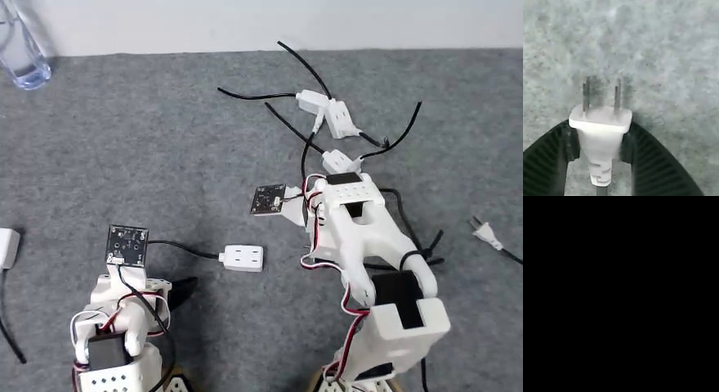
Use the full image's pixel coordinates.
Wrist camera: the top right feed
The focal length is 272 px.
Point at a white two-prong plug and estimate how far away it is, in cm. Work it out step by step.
Pixel: (599, 124)
Opposite edges: (568, 119), (622, 138)
Apparent size = √((622 − 568)² + (138 − 119)²) = 57 px
Physical size ≈ 2.3 cm
Distance from the camera = focal length × physical size ÷ apparent size = 272 × 2.3 ÷ 57 = 11.0 cm
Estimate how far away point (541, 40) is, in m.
0.102
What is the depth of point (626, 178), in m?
0.129
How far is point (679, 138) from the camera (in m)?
0.116
